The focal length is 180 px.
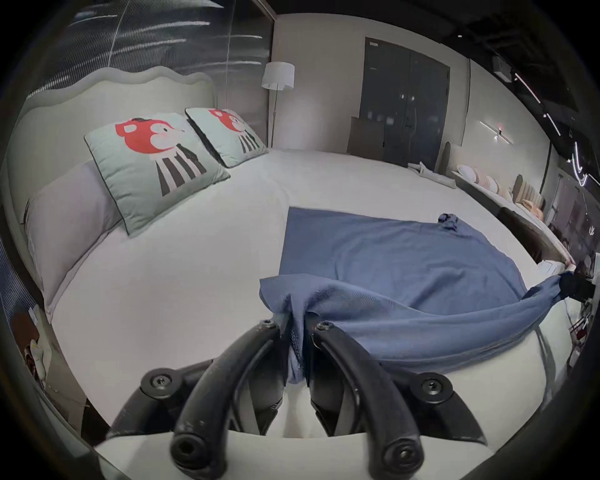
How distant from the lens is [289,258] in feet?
0.930

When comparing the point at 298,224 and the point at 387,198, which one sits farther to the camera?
the point at 387,198

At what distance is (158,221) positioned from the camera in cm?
35.6

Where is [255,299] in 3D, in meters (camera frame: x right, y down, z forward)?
(-0.059, 0.079, 0.222)

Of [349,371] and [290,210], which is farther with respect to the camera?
[290,210]

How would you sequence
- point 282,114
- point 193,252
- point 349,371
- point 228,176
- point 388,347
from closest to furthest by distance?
point 349,371, point 388,347, point 193,252, point 228,176, point 282,114

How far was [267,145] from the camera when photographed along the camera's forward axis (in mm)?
2447

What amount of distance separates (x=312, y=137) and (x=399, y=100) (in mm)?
1521

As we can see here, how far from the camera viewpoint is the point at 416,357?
0.430 feet

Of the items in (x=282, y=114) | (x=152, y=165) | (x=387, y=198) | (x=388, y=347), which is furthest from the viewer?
(x=282, y=114)

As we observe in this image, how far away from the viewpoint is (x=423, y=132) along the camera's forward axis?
203.6cm

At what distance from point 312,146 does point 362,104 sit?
101.3cm

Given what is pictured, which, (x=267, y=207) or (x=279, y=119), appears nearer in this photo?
(x=267, y=207)

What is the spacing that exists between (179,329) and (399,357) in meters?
0.254

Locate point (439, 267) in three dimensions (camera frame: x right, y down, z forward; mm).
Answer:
(271, 53, 275)

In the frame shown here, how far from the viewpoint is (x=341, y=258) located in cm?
28.6

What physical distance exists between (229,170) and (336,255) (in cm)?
63.3

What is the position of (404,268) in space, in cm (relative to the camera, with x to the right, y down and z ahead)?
(18.0, 5.1, 27.2)

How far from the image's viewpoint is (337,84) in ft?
6.159

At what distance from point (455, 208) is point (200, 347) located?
2.962 ft

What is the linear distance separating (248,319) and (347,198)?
41.7cm

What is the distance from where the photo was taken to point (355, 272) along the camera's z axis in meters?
0.264

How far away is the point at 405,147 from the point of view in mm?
2265
